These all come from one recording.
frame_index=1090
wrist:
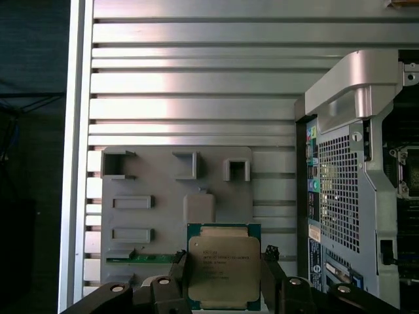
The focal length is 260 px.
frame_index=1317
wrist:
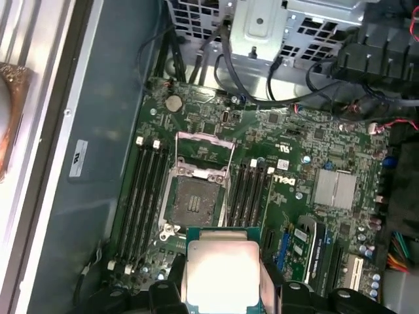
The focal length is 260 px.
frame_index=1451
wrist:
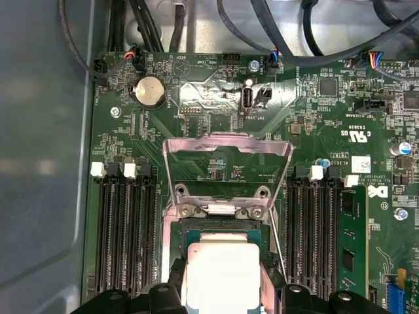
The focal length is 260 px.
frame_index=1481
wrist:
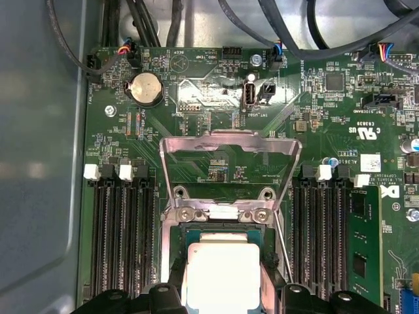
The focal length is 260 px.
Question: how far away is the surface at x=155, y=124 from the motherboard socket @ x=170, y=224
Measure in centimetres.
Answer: 6.5cm

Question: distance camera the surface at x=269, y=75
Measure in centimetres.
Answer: 17.1cm

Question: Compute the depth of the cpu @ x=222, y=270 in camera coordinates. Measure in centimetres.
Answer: 14.9cm

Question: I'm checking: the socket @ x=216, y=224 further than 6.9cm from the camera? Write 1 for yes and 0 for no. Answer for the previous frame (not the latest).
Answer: 1

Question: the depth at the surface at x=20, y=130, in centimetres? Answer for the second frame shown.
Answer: 34.6cm

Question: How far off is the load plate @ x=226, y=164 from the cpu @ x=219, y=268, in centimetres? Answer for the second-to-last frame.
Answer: 6.6cm

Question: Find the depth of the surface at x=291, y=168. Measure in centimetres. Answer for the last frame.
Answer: 16.7cm

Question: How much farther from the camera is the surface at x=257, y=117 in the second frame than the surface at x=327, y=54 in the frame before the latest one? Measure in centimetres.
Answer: 12.5cm

